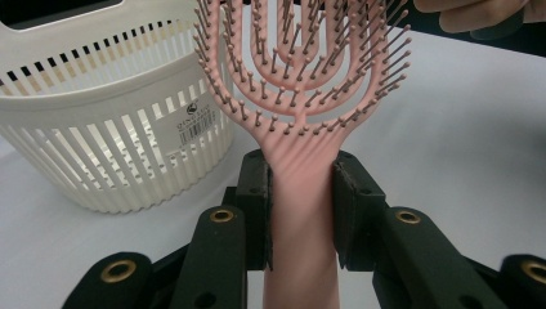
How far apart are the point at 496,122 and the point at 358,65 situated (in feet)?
0.916

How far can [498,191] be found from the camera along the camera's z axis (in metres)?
0.219

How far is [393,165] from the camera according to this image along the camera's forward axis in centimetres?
23.8

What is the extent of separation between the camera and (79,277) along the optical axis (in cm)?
17.0

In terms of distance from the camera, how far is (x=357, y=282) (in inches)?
6.64

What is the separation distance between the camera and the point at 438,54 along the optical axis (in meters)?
0.385

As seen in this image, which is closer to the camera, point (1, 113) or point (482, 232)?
point (1, 113)

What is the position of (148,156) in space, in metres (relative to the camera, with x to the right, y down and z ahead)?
(-0.074, 0.001, 0.165)

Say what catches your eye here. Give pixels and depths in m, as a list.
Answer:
- basket (116, 148): 0.152 m

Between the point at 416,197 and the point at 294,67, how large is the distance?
178 mm

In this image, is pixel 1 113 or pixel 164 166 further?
pixel 164 166

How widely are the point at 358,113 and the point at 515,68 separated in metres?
0.410

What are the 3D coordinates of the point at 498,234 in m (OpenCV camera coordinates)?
(0.156, 0.056, 0.192)

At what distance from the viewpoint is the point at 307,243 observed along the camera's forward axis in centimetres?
8.0

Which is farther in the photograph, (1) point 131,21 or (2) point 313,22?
(1) point 131,21

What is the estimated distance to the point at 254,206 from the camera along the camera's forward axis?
2.89 inches

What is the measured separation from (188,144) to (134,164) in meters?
0.034

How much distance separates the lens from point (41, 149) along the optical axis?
0.155 metres
